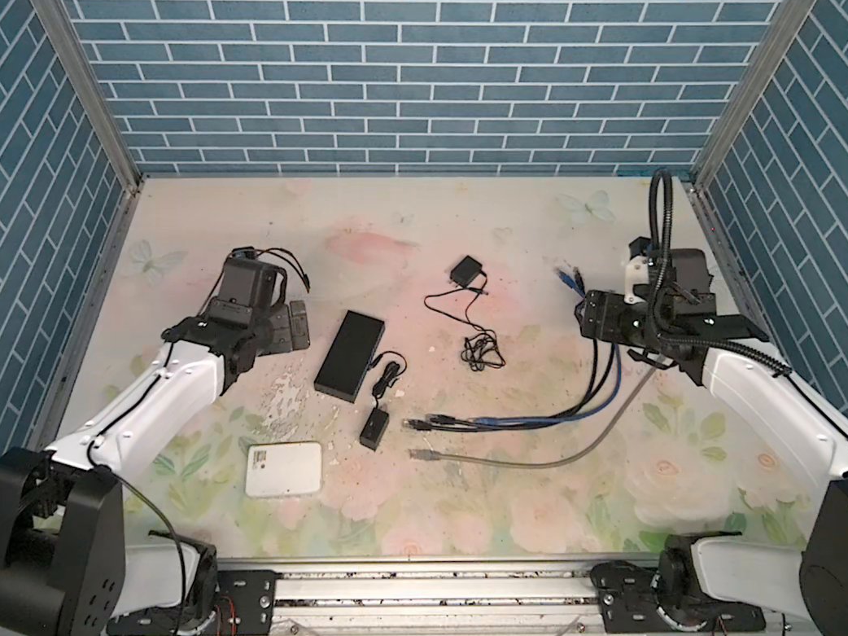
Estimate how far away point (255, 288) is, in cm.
69.8
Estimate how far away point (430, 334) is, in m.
1.006
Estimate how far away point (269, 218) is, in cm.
117.4
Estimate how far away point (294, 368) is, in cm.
96.8
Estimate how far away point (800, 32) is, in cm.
99.3
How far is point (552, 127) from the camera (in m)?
1.184
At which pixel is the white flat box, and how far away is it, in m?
(271, 467), 0.844 m
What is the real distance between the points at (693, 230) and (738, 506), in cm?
52.6
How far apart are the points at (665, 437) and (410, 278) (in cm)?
47.5
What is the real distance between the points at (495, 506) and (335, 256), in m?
0.503
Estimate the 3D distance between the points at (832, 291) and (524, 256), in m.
0.474
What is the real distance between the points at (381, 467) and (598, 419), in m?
0.335
